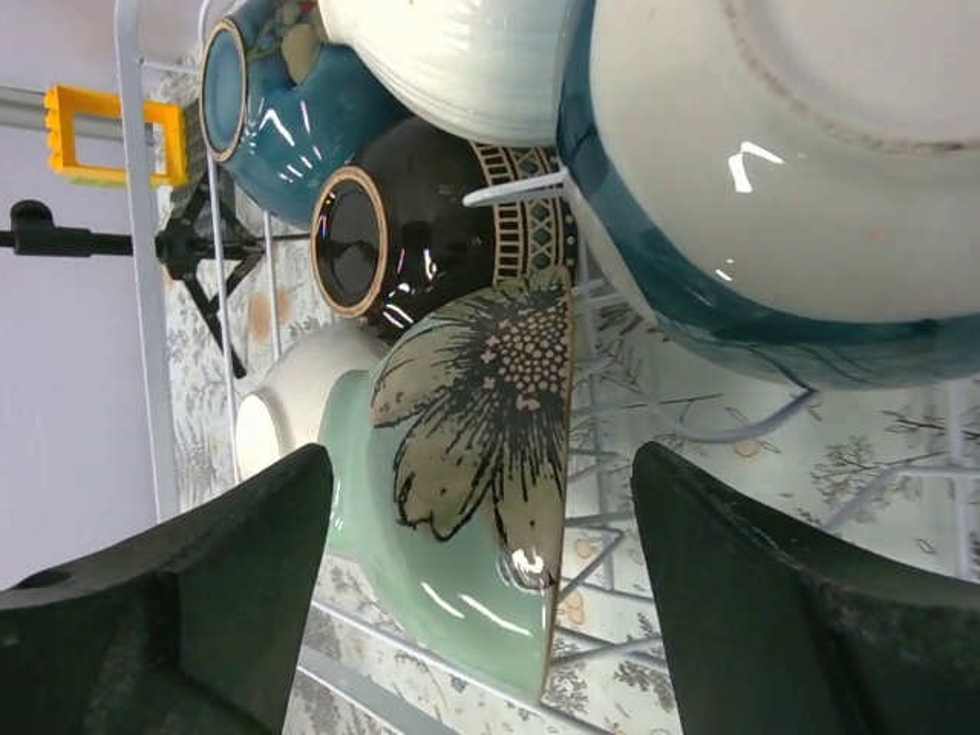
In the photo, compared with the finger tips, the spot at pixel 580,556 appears lower.
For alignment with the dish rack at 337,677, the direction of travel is left.
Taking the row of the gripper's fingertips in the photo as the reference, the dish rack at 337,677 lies below it.
